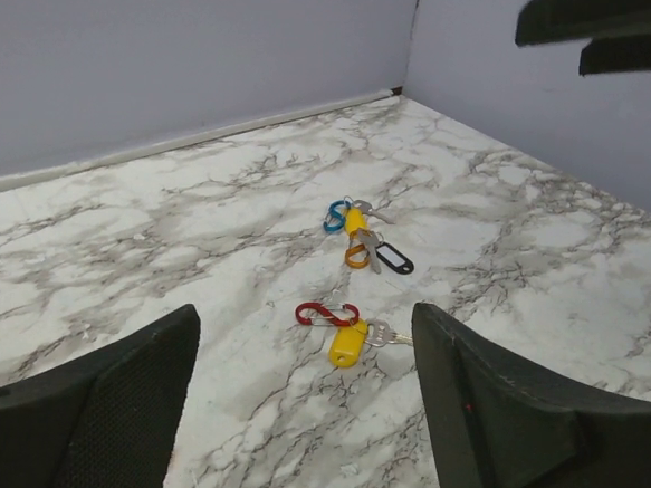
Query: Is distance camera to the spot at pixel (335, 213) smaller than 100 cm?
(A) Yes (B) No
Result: A
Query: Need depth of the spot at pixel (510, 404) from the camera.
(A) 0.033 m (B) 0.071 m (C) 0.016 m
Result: B
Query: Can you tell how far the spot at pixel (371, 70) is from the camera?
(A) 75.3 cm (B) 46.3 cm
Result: A
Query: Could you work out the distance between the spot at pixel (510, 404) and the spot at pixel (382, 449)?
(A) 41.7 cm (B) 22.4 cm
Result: B
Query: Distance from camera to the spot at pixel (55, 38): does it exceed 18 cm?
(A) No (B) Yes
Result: B
